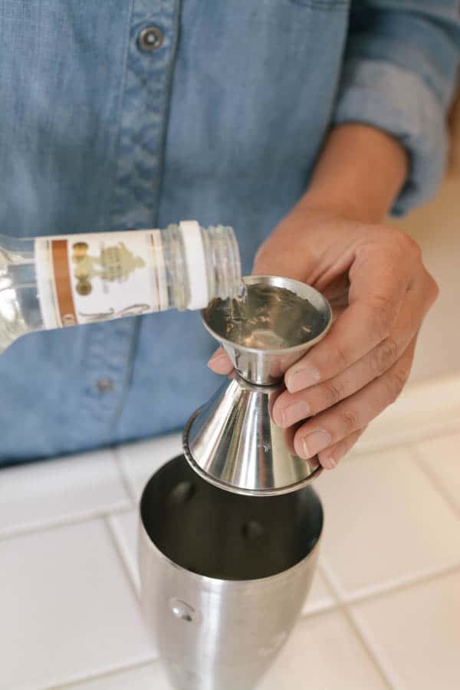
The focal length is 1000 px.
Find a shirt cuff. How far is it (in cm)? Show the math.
Pixel: (398, 119)
Endpoints: (359, 60), (436, 188)
Apparent span = sqrt((436 - 359)^2 + (188 - 60)^2) = 149 px
Actual span: about 7.5 cm
Depth = focal length * actual span / apparent span = 1000 * 7.5 / 149 = 50.3 cm
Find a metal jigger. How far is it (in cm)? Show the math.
Pixel: (255, 389)
Endpoints: (235, 492), (278, 277)
Apparent span = sqrt((278 - 235)^2 + (492 - 277)^2) = 219 px
Actual span: about 7.5 cm
Depth = focal length * actual span / apparent span = 1000 * 7.5 / 219 = 34.2 cm
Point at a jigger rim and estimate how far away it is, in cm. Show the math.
Pixel: (288, 286)
Endpoints: (210, 333), (326, 300)
Apparent span = sqrt((326 - 210)^2 + (333 - 300)^2) = 121 px
Actual span: about 4.2 cm
Depth = focal length * actual span / apparent span = 1000 * 4.2 / 121 = 34.7 cm
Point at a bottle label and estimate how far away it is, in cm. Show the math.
Pixel: (100, 276)
Endpoints: (38, 284), (164, 268)
Apparent span = sqrt((164 - 38)^2 + (284 - 268)^2) = 127 px
Actual span: about 3.9 cm
Depth = focal length * actual span / apparent span = 1000 * 3.9 / 127 = 30.7 cm
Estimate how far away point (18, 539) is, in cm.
44.8
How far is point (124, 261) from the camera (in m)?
0.306
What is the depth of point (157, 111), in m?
0.430
